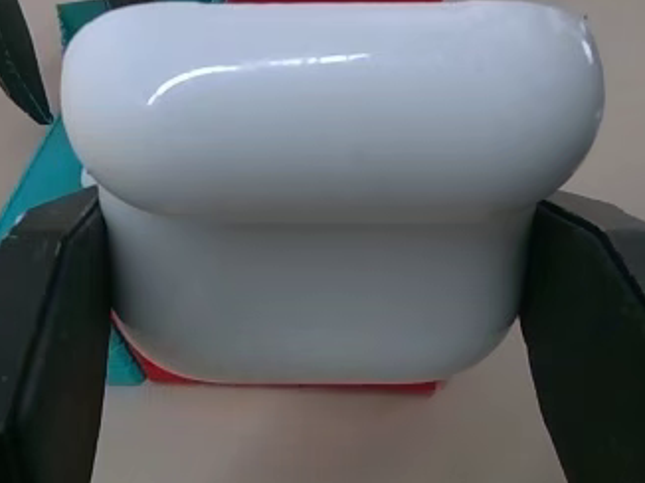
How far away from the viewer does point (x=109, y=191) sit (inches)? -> 3.1 inches
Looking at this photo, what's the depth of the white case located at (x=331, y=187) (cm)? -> 7.7 centimetres
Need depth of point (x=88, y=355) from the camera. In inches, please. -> 3.3 inches
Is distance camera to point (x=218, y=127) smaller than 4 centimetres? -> no
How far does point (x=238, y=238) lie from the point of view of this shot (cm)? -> 8.6 centimetres
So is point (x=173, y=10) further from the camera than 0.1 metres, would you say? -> no
